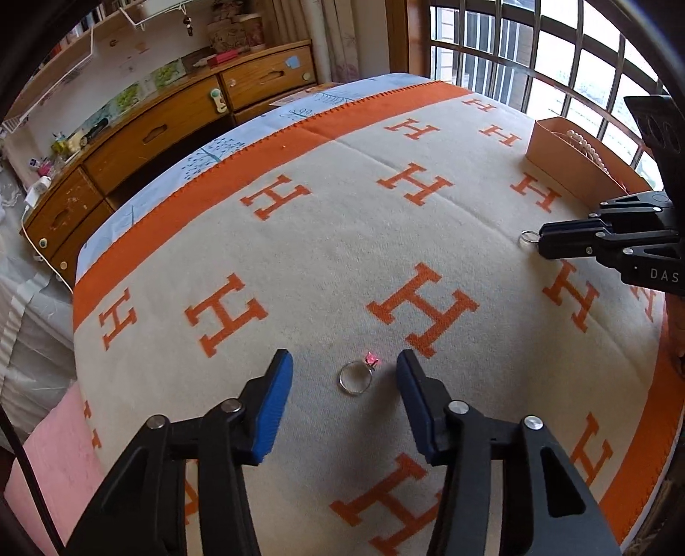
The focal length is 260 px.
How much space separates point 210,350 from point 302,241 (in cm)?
9.2

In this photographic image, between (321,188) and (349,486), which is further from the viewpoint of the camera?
(321,188)

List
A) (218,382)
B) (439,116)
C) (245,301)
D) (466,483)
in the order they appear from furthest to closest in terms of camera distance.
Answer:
(439,116)
(245,301)
(218,382)
(466,483)

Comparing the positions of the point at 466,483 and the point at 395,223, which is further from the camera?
the point at 395,223

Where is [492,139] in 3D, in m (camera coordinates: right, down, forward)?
(0.175, -0.174, 0.230)

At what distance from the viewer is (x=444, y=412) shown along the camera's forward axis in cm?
7.4

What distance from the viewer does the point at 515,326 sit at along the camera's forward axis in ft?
0.419

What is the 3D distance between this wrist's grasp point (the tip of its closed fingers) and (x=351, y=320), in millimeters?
23

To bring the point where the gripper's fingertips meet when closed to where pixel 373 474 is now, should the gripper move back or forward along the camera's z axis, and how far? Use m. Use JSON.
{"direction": "back", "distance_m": 0.030}

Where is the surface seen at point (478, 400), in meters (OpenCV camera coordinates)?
(0.069, 0.056, 0.111)

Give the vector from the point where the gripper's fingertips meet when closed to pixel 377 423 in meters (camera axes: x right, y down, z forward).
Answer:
(0.018, 0.029, -0.017)

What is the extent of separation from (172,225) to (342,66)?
92.6 cm

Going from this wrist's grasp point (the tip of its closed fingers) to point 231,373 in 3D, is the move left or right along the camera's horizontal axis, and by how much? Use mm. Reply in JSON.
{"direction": "left", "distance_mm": 61}

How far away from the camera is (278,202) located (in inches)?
7.83

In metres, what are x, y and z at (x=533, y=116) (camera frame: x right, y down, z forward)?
(0.548, -0.497, 0.468)

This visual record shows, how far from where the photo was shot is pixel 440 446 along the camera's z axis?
2.50 inches

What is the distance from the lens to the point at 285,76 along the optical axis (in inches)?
25.90

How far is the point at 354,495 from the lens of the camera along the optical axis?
3.80 inches

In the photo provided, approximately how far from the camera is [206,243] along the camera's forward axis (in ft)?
0.612

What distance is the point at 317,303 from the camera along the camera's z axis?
15.0cm

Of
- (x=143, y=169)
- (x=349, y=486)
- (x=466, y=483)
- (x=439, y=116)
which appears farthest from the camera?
(x=143, y=169)

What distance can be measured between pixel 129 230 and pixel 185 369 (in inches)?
7.98

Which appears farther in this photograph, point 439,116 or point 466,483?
point 439,116

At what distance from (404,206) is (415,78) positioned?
40.4cm

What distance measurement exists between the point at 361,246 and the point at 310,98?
33.3 cm

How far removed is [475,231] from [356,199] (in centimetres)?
9.0

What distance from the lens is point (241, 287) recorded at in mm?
162
